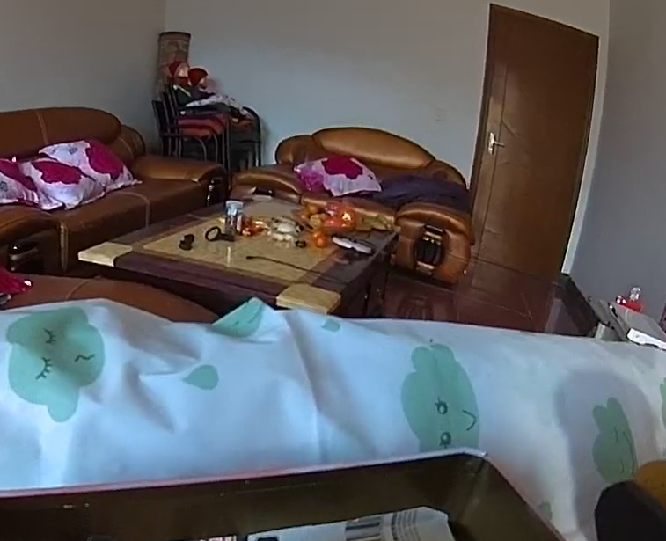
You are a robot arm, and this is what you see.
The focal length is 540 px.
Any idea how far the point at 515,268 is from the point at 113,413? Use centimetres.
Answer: Straight line: 446.1 cm.
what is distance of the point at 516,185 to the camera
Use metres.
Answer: Its depth is about 4.184 m.
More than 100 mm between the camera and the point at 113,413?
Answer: yes
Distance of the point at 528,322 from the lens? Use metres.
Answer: Close to 3.257 m.
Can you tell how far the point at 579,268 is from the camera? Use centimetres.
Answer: About 405.0 cm.
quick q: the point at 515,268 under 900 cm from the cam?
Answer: yes
